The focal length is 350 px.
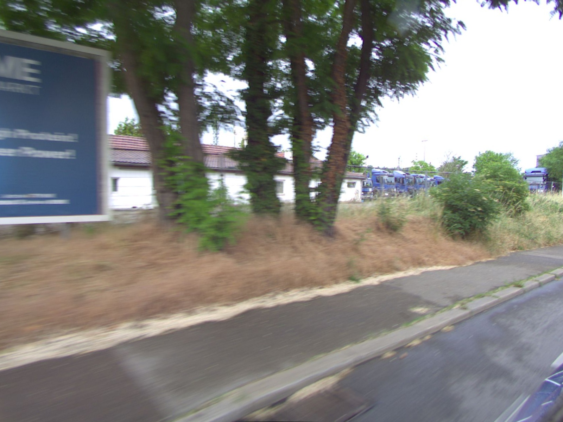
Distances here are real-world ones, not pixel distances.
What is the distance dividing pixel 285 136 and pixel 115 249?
4.47 metres

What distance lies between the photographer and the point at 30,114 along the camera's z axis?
5.39 m

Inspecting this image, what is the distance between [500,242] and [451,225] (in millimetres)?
1764

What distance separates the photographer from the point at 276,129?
7.38 metres

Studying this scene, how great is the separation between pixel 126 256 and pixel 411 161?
188ft

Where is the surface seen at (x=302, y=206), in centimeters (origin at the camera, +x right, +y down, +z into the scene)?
(44, -10, 747)

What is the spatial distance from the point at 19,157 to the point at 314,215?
5.24 m

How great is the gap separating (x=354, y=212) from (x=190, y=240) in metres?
7.38

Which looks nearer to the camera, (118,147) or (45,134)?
(45,134)

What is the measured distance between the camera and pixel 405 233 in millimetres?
9571

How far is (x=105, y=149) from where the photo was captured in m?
5.98

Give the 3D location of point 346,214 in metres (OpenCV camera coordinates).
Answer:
(1.95, 0.10, 10.53)

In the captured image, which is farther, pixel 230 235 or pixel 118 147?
pixel 118 147

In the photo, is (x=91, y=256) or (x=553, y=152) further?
(x=553, y=152)

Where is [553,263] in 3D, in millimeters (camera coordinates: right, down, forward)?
(7303, 1353, 9523)

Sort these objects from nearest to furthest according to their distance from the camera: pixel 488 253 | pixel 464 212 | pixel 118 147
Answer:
1. pixel 118 147
2. pixel 488 253
3. pixel 464 212

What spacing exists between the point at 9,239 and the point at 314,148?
561 cm

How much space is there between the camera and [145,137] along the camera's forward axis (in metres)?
5.69

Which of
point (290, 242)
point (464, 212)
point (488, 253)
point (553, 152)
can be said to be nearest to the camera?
point (290, 242)

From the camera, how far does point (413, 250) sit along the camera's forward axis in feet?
27.8

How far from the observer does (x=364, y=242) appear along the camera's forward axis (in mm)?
8026

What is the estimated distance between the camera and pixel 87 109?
19.0 feet

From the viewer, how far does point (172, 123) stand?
532 cm
